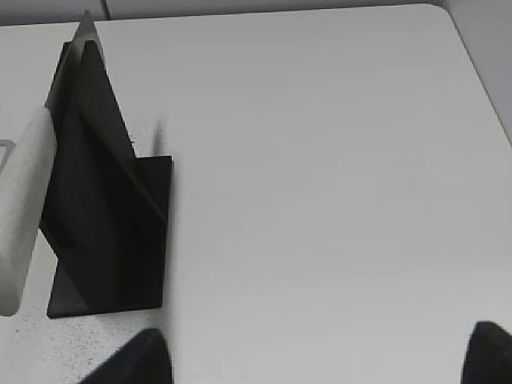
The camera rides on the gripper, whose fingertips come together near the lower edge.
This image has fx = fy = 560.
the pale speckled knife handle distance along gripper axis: 6.0 inches.
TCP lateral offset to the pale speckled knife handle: Left 5.5 inches.
